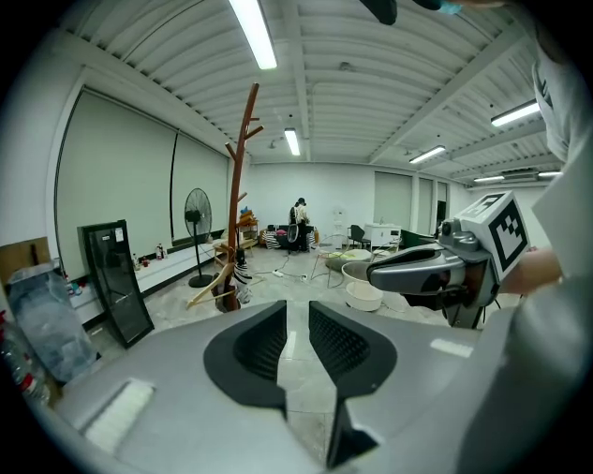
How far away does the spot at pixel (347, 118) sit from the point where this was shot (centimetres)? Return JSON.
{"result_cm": 197.1}
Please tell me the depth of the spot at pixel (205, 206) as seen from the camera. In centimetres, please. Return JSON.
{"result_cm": 188.9}
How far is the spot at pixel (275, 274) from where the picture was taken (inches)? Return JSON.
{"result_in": 90.7}
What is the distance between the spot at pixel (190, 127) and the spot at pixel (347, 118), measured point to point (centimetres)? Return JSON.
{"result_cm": 269.8}
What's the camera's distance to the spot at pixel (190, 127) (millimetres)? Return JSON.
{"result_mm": 1695}
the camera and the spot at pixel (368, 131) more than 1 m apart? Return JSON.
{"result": true}
